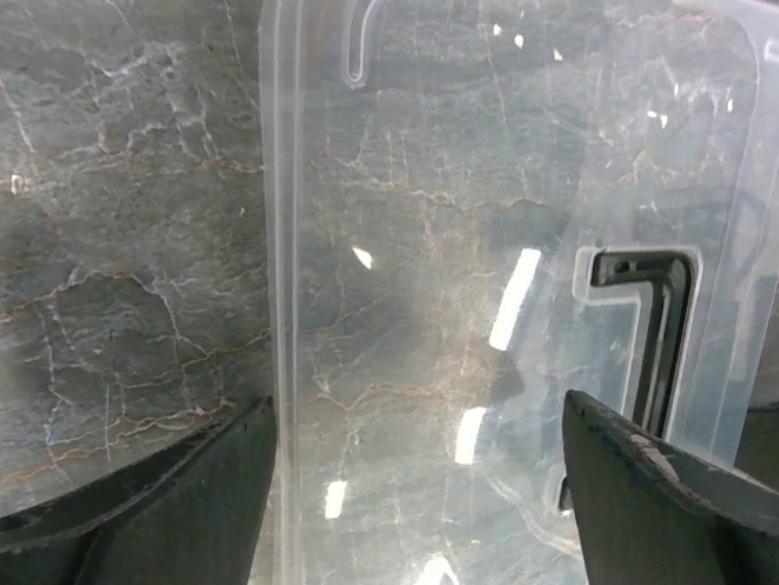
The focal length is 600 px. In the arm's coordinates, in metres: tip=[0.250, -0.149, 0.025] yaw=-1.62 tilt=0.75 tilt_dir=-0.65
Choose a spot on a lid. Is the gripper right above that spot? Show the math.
Lid: at (537, 155)
Spot straight below the gripper: (382, 382)
Error right in the image ≈ 0.048 m
Error up in the image ≈ 0.060 m
Image right, in the arm's axes = (cos(yaw), sin(yaw)) = (cos(-1.62), sin(-1.62)) = (-0.049, -0.999)
Image up, in the arm's axes = (-sin(yaw), cos(yaw)) = (0.999, -0.049)
Move = error right × image right + error up × image up = 0.048 × (-0.049, -0.999) + 0.060 × (0.999, -0.049) = (0.058, -0.051) m
Goal = tip + move = (0.250, -0.149) + (0.058, -0.051) = (0.308, -0.200) m
Length of the move = √(0.058² + (-0.051)²) = 0.077 m
Lined up (within 0.02 m)? 0.077 ≥ 0.02, so no
